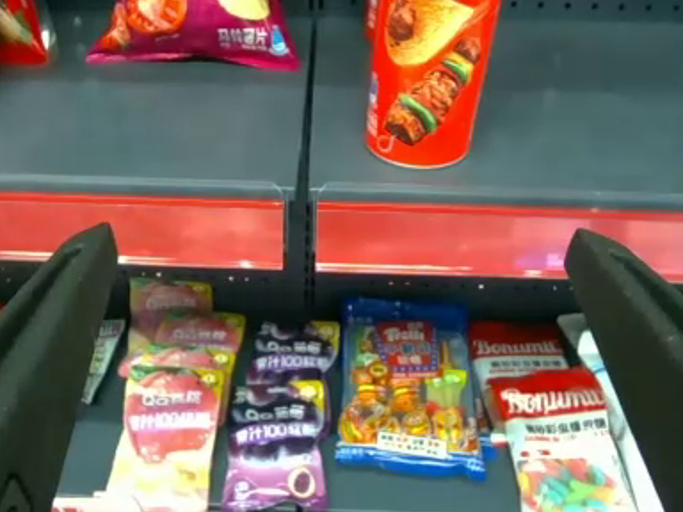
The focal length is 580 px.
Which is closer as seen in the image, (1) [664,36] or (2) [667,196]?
(2) [667,196]

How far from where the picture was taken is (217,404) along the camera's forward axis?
0.648 meters

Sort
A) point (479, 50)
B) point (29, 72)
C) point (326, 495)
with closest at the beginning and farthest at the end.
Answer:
point (479, 50), point (29, 72), point (326, 495)

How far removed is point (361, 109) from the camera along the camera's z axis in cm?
40.6

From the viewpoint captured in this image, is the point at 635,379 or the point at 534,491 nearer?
the point at 635,379

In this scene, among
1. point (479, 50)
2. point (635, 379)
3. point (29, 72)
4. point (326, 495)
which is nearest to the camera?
point (635, 379)

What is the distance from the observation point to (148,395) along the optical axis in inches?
25.39

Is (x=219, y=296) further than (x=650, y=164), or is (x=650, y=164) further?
(x=219, y=296)

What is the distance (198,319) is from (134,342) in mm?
88

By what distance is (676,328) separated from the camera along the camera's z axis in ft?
0.322

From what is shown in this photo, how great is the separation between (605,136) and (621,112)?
0.133 ft

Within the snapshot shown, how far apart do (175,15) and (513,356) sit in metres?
0.554

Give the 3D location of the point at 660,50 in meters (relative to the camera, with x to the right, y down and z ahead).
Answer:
(0.267, -0.172, 0.508)

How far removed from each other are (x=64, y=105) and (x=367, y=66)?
0.230 meters

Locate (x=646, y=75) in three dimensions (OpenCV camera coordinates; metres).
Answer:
(0.233, -0.138, 0.463)

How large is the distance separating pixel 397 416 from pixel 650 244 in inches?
15.17

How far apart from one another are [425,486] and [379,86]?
0.452 meters

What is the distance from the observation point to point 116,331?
2.436 feet

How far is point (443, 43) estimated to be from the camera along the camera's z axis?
0.305m

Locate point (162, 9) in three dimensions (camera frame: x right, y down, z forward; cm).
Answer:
(-13.4, -18.3, 42.6)

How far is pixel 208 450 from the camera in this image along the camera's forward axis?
0.618 meters

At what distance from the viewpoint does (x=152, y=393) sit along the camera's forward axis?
64.7cm

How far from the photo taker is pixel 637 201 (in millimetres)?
325
